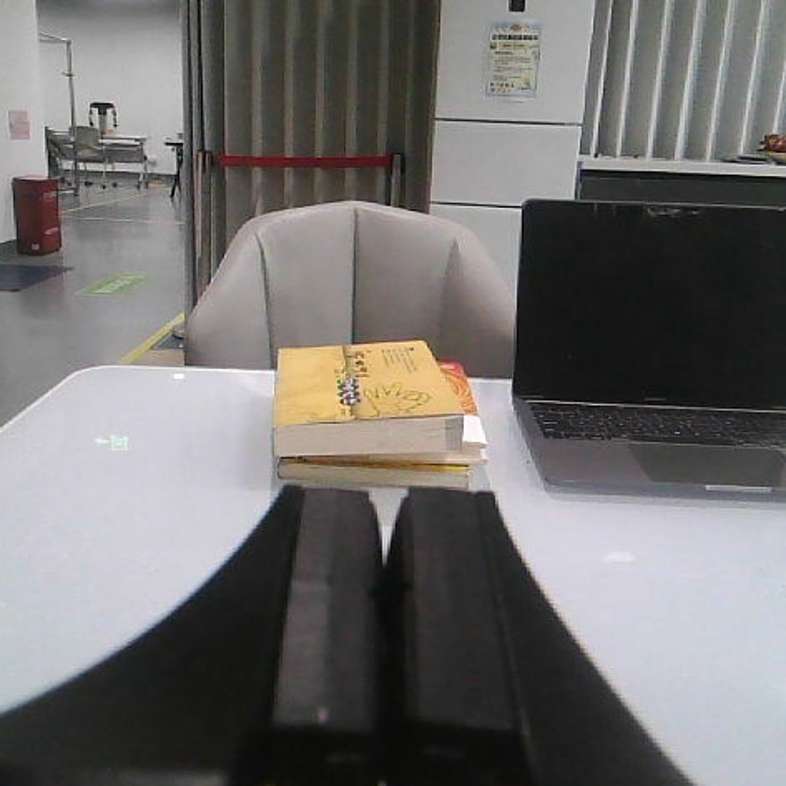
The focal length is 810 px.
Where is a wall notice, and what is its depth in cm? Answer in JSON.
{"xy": [514, 60], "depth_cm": 302.2}
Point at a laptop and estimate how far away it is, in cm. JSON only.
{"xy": [680, 351], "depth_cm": 83.5}
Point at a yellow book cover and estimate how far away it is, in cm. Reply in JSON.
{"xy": [363, 384], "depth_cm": 68.9}
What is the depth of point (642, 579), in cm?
52.9
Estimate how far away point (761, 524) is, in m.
0.61
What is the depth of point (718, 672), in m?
0.44
